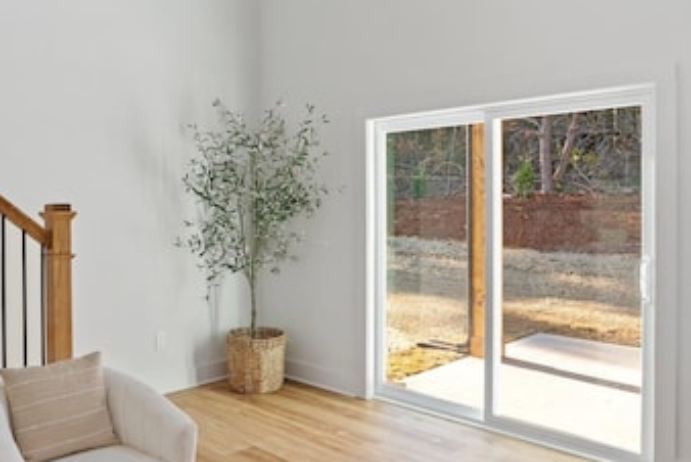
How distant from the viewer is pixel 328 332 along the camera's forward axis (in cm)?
491

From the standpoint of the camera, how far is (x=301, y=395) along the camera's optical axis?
4.75 meters

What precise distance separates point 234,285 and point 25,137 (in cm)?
201

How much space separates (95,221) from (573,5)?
3141 millimetres

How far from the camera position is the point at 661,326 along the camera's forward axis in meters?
3.51

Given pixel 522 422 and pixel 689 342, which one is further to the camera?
pixel 522 422

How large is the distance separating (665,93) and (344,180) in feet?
6.78

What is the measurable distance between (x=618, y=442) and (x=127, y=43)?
3.85m

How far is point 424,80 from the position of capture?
428cm

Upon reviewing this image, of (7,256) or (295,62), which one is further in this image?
(295,62)

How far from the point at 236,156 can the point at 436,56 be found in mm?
1691

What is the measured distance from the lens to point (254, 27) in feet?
17.0

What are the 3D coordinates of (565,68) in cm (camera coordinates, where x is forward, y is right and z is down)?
(370, 114, -87)

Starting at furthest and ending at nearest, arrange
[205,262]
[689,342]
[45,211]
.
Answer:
1. [205,262]
2. [689,342]
3. [45,211]

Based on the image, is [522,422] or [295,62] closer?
[522,422]

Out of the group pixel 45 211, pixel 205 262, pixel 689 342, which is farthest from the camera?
pixel 205 262

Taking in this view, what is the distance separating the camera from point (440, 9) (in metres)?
4.17

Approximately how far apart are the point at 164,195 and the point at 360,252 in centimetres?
147

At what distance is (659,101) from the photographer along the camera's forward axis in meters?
3.45

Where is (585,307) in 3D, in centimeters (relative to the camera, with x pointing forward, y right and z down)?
(387, 129, 42)

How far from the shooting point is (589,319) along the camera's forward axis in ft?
12.7

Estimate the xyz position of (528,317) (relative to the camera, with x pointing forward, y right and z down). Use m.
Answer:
(4.06, 1.04, 0.50)

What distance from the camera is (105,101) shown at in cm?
422
